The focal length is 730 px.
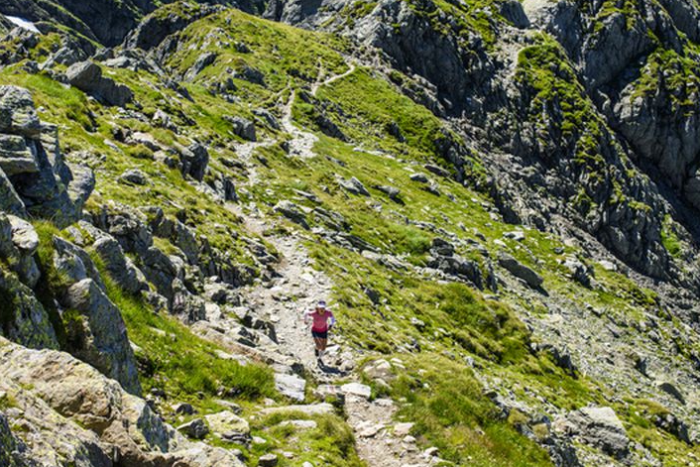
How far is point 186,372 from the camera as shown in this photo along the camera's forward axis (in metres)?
16.7

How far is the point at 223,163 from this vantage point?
161ft

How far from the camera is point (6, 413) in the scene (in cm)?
941

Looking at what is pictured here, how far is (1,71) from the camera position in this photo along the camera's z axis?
42.3 meters

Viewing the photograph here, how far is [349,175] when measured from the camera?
61.9 meters

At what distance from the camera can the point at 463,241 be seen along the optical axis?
55.9 m

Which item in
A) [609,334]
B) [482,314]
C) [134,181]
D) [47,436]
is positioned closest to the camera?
[47,436]

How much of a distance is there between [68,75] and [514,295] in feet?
107

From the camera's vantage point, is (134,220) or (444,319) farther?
(444,319)

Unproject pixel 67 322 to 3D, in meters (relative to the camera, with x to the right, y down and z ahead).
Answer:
(-5.63, 1.79, 14.02)

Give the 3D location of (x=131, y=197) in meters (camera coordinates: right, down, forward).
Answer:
(-8.75, -1.42, 28.25)

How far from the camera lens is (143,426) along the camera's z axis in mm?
11389

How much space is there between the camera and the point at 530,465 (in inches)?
741

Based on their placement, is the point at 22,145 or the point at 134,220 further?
the point at 134,220

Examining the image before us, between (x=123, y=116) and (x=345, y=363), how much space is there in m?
28.0

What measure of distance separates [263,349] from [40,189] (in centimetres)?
772

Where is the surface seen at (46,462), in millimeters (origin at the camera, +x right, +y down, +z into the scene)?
(-3902, 2953, 9036)

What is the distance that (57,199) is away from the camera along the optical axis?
18.3 m

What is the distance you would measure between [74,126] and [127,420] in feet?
90.8

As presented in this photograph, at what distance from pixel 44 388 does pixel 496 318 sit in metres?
29.1

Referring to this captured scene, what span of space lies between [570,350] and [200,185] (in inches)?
865

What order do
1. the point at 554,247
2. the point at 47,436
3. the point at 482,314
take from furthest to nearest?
the point at 554,247 > the point at 482,314 > the point at 47,436

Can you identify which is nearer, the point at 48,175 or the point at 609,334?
the point at 48,175
